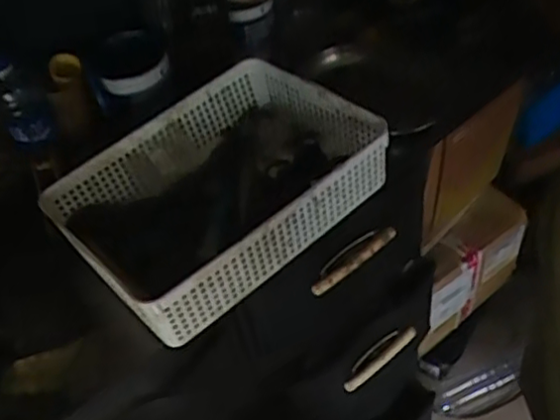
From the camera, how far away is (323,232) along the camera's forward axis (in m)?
0.723

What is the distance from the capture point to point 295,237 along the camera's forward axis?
2.256ft

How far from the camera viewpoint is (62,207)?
2.527 ft

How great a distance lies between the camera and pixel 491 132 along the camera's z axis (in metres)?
1.077

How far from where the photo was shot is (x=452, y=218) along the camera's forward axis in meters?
1.164

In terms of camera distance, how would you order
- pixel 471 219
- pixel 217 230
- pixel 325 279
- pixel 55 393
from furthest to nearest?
pixel 471 219 → pixel 325 279 → pixel 217 230 → pixel 55 393

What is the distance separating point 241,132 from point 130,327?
1.010ft

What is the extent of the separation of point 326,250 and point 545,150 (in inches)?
27.04

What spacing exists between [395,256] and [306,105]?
27.7 centimetres

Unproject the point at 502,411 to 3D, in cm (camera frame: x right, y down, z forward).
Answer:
(47.5, 43.2, 143.1)

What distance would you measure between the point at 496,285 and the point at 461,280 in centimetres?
17.4

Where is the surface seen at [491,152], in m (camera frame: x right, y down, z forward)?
(0.353, -0.097, 1.118)

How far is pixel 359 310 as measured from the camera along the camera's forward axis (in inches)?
36.68

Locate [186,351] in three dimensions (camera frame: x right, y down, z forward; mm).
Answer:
(-98, 149, 699)

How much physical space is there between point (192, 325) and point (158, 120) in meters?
0.272

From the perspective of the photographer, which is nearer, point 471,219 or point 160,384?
point 160,384

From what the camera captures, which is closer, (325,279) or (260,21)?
(325,279)

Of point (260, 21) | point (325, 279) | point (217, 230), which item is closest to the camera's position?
point (217, 230)

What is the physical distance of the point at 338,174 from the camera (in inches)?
26.79

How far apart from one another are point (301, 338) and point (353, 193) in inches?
9.34

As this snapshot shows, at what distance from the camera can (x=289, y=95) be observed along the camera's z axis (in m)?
0.823

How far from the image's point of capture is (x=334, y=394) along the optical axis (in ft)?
3.214

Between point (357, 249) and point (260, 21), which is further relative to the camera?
point (260, 21)
